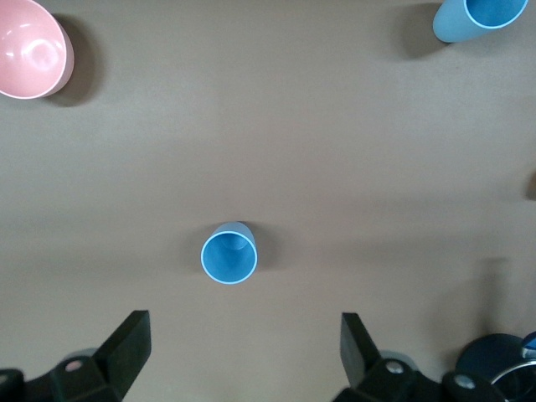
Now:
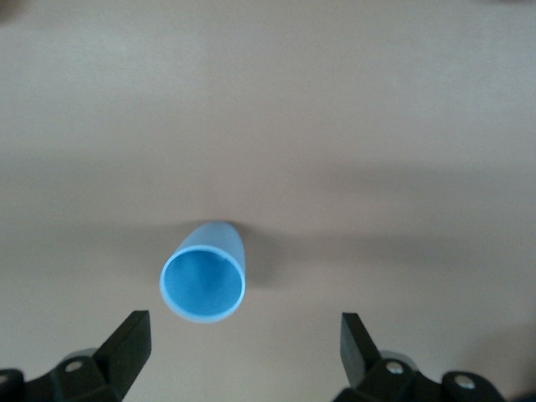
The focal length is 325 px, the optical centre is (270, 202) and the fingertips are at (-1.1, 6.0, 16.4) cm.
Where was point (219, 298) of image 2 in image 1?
[240, 268]
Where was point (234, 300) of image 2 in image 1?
[250, 268]
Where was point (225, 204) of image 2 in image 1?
[240, 210]
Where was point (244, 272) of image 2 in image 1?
[257, 252]
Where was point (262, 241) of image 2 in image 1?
[268, 234]
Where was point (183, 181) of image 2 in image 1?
[208, 195]
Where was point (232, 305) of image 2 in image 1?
[249, 272]
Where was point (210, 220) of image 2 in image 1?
[230, 222]
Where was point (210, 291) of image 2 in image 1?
[233, 267]
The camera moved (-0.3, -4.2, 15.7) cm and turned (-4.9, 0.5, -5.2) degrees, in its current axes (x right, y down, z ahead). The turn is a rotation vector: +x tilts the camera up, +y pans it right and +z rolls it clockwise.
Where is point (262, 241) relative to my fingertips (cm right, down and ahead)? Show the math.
Same point in image 1: (268, 234)
Lens distortion: small
With the camera's turn undone = (268, 234) rotated by (4.9, -0.5, 5.2) degrees = (264, 206)
Disparity in y = 206 − 241 = -35 px
Pixels from centre = 206 − 202 = 4 px
Depth = (focal length × move down − pixels from centre × move ahead) / disparity = (325 × (-4.2) − 4 × 15.7) / (-35) = (-1365 − 62.8) / (-35) = -1427.8 / (-35) = 40.8 cm
Right of the camera = (x − centre x) × depth / focal length = (262 − 270) × 40.8 / 325 = -1.0 cm
Down from the camera = (y − centre y) × depth / focal length = (241 − 202) × 40.8 / 325 = 4.9 cm
Offset = (right, down, depth) − fingertips = (-1.0, 4.9, 40.8) − (-1.1, 6.0, 16.4) = (0.1, -1.1, 24.4) cm
Would the fingertips close on that exact spot? no
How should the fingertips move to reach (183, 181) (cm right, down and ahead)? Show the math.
Same point in image 1: (208, 195)
Lens distortion: small
With the camera's turn undone = (208, 195) rotated by (4.9, -0.5, 5.2) degrees = (207, 161)
Disparity in x = 207 − 183 = 24 px
Pixels from centre = 207 − 270 = -63 px
Depth = (focal length × move right − pixels from centre × move ahead) / disparity = (325 × (-0.3) − (-63) × 15.7) / 24 = (-97.5 − (-989.1)) / 24 = 891.6 / 24 = 37.1 cm
Right of the camera = (x − centre x) × depth / focal length = (183 − 270) × 37.1 / 325 = -9.9 cm
Down from the camera = (y − centre y) × depth / focal length = (181 − 202) × 37.1 / 325 = -2.4 cm
Offset = (right, down, depth) − fingertips = (-9.9, -2.4, 37.1) − (-1.1, 6.0, 16.4) = (-8.8, -8.4, 20.7) cm
Would the fingertips close on that exact spot? no
